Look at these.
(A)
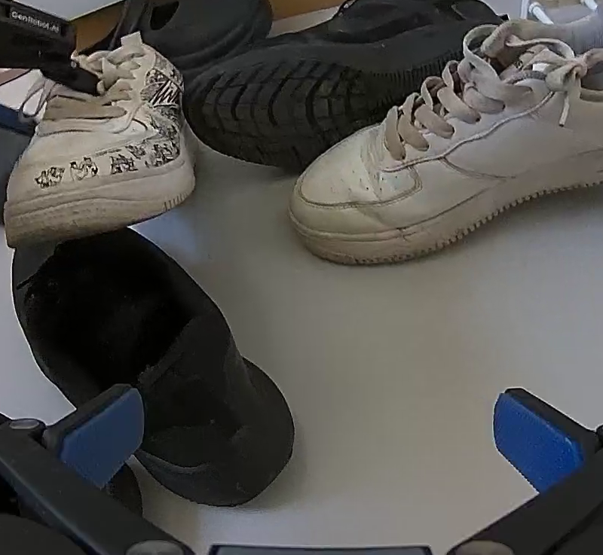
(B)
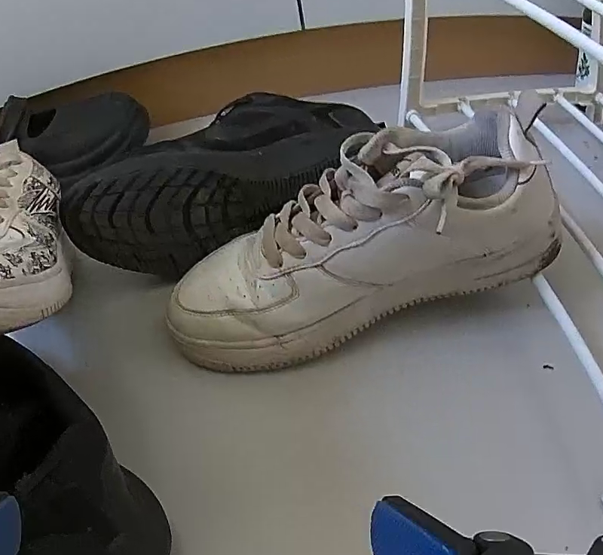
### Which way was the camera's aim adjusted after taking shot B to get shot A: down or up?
down

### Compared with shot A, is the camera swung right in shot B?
yes

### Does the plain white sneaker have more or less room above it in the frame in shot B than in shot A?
more

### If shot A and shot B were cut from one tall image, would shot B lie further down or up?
up

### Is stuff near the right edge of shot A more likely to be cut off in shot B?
no

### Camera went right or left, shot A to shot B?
right

